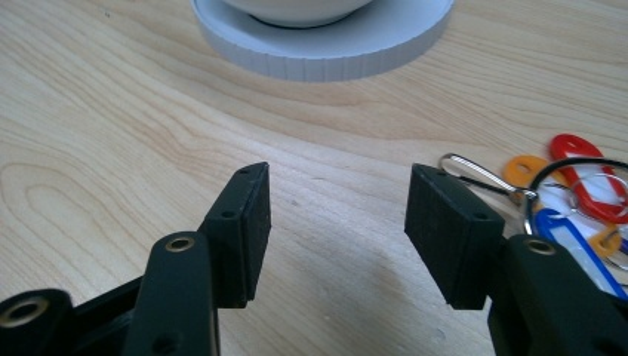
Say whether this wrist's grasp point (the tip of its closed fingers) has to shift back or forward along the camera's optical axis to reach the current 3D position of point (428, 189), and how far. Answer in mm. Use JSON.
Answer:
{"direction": "back", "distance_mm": 25}

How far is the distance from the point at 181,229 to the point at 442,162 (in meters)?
0.114

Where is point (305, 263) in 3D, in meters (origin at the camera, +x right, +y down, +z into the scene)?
(-0.003, 0.033, 0.123)

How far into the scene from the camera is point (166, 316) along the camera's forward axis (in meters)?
0.049

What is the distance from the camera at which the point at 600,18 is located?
0.643ft

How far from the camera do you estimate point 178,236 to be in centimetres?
6.9

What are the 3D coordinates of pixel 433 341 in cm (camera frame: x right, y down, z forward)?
(4.0, 5.5, 10.8)

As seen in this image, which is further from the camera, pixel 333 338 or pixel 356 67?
pixel 356 67

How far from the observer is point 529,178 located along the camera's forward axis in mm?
136

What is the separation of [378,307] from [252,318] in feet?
0.147

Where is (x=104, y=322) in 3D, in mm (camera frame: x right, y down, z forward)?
(-41, 28, 62)

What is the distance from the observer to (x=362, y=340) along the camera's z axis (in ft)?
0.357

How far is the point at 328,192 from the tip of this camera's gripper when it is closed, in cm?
2.7

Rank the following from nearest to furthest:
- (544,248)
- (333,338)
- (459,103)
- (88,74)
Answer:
(544,248), (333,338), (459,103), (88,74)

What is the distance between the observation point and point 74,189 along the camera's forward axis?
0.473 feet

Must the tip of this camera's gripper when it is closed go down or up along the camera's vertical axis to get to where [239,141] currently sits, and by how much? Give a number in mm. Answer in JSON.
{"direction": "up", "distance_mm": 24}

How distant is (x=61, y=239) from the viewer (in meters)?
0.132

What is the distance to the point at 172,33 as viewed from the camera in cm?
20.2

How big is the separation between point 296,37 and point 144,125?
0.301 ft

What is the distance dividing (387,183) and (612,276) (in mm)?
82

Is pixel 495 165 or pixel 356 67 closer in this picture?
pixel 495 165

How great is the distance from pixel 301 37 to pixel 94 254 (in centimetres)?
14.1

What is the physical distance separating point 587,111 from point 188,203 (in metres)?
0.195

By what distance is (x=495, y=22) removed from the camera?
0.647 ft

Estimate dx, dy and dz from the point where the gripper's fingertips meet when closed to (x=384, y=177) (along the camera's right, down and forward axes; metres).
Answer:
(0.022, -0.007, 0.029)

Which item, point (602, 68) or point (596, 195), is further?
point (602, 68)

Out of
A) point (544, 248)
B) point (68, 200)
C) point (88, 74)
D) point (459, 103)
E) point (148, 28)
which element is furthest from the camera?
point (148, 28)
